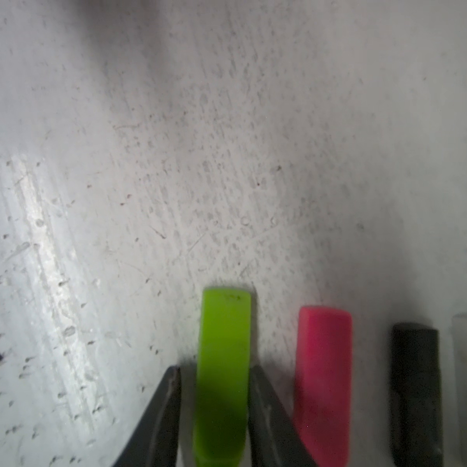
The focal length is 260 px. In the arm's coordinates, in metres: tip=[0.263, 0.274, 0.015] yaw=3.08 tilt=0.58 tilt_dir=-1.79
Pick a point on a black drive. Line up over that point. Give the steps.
Black drive: at (416, 388)
Where the gripper would land: (216, 381)
Offset right in the image ≈ 0.075 m
Offset up in the image ≈ -0.004 m
Image right, in the arm's axes = (cos(yaw), sin(yaw)) = (cos(3.08), sin(3.08)) = (-0.998, 0.062)
Image up, in the arm's axes = (-sin(yaw), cos(yaw)) = (-0.062, -0.998)
Move = offset right · image right + offset up · image up = 0.075 · (-0.998, 0.062) + (-0.004) · (-0.062, -0.998) = (-0.075, 0.009) m
New position = tip + move = (0.263, 0.274) + (-0.075, 0.009) = (0.188, 0.283) m
Distance to move = √((-0.075)² + 0.009²) = 0.076 m
Lined up before the move (within 0.02 m)? 0.076 ≥ 0.02, so no
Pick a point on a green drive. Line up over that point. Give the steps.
Green drive: at (221, 343)
Where the gripper would land: (216, 381)
Offset right in the image ≈ 0.001 m
Offset up in the image ≈ 0.013 m
Image right, in the arm's axes = (cos(yaw), sin(yaw)) = (cos(3.08), sin(3.08)) = (-0.998, 0.062)
Image up, in the arm's axes = (-sin(yaw), cos(yaw)) = (-0.062, -0.998)
Move = offset right · image right + offset up · image up = 0.001 · (-0.998, 0.062) + 0.013 · (-0.062, -0.998) = (-0.002, -0.013) m
New position = tip + move = (0.263, 0.274) + (-0.002, -0.013) = (0.261, 0.261) m
Distance to move = √((-0.002)² + (-0.013)²) = 0.013 m
Lined up before the move (within 0.02 m)? 0.013 < 0.02, so yes
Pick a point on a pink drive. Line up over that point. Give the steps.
Pink drive: at (323, 376)
Where the gripper would land: (216, 381)
Offset right in the image ≈ 0.039 m
Offset up in the image ≈ 0.001 m
Image right, in the arm's axes = (cos(yaw), sin(yaw)) = (cos(3.08), sin(3.08)) = (-0.998, 0.062)
Image up, in the arm's axes = (-sin(yaw), cos(yaw)) = (-0.062, -0.998)
Move = offset right · image right + offset up · image up = 0.039 · (-0.998, 0.062) + 0.001 · (-0.062, -0.998) = (-0.039, 0.001) m
New position = tip + move = (0.263, 0.274) + (-0.039, 0.001) = (0.224, 0.275) m
Distance to move = √((-0.039)² + 0.001²) = 0.039 m
Lined up before the move (within 0.02 m)? 0.039 ≥ 0.02, so no
